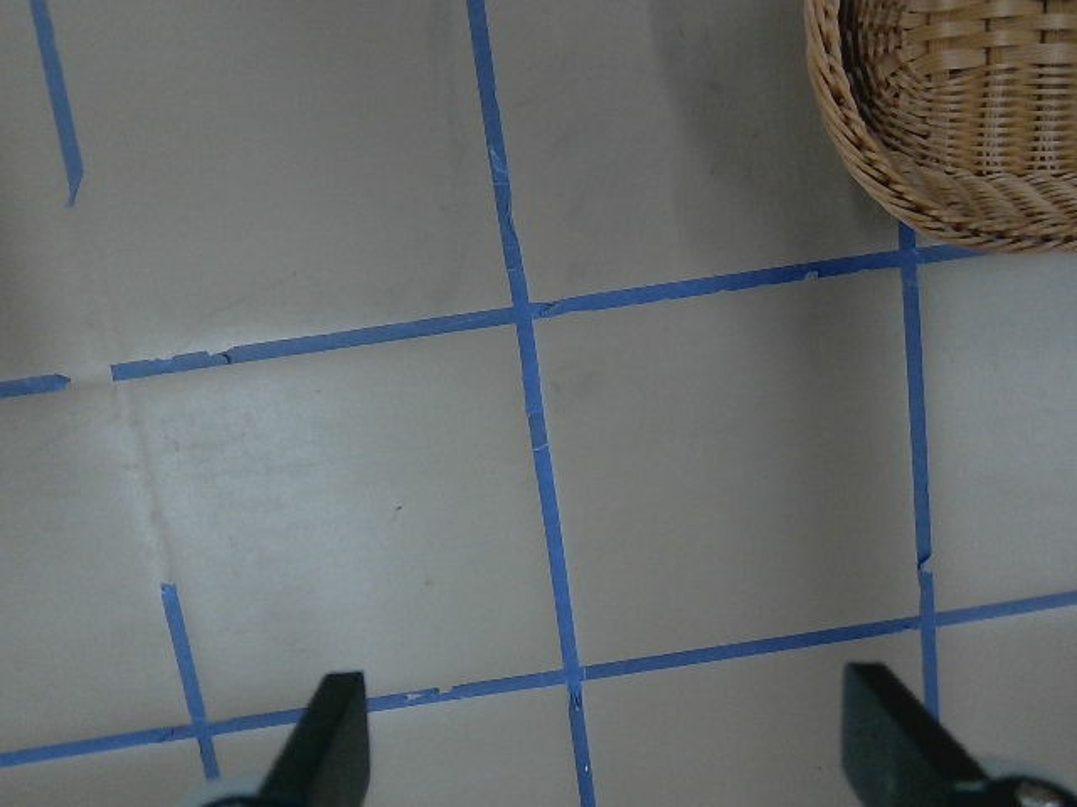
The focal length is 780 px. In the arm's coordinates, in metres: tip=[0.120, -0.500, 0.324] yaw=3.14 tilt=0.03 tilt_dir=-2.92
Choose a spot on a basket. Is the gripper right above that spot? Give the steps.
Basket: pixel (948, 96)
Spot straight below the gripper: (546, 442)
Error right in the image ≈ 0.233 m
Error up in the image ≈ 0.196 m
Image right, in the arm's axes = (cos(yaw), sin(yaw)) = (cos(3.14), sin(3.14)) = (-1.000, 0.002)
Image up, in the arm's axes = (-sin(yaw), cos(yaw)) = (-0.002, -1.000)
Move = error right * image right + error up * image up = 0.233 * (-1.000, 0.002) + 0.196 * (-0.002, -1.000) = (-0.233, -0.196) m
New position = tip + move = (0.120, -0.500) + (-0.233, -0.196) = (-0.113, -0.696) m
Distance to move = sqrt((-0.233)^2 + (-0.196)^2) = 0.304 m
Lined up (within 0.02 m)? 0.304 >= 0.02, so no
